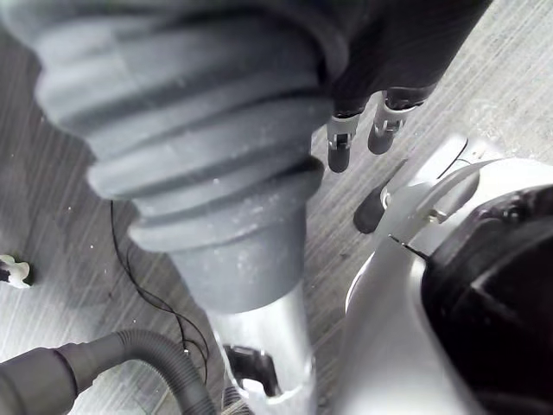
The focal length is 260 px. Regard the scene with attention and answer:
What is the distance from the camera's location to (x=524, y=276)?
0.305 ft

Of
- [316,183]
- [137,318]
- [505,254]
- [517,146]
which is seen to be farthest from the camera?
[137,318]

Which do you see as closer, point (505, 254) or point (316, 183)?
point (316, 183)

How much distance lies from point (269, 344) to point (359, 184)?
0.524 metres

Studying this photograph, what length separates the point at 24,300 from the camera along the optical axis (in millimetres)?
937

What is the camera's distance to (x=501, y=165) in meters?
0.134

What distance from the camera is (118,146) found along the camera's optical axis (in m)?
0.046

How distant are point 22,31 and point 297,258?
0.063 metres

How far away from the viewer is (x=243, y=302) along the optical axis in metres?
0.059

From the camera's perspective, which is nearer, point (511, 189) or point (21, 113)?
point (511, 189)

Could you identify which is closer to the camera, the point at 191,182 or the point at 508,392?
the point at 191,182

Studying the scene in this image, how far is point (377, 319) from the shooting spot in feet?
0.283

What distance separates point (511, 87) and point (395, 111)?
1.534ft

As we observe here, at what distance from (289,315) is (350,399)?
29mm

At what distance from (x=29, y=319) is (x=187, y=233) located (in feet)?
4.212

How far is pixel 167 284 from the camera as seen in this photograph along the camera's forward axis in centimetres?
72.0

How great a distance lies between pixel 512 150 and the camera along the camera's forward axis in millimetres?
465

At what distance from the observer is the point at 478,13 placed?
82 millimetres

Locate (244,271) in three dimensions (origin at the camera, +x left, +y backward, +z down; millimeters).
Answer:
(5, -56, 11)

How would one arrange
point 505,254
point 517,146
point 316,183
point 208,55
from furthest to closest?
point 517,146 > point 505,254 > point 316,183 > point 208,55

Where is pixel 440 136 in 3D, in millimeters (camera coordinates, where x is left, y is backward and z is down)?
(-315, -489, -153)

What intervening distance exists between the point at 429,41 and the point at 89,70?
4.03 inches

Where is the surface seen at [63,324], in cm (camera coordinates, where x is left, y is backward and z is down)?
(69.7, -88.9, 35.8)
